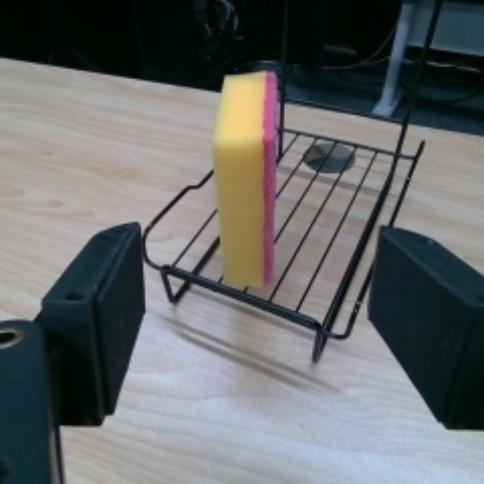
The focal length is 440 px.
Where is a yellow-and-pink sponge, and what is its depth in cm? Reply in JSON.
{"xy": [245, 182], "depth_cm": 21.7}
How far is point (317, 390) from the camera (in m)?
0.263
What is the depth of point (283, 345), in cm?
28.7
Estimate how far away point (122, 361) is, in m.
0.082
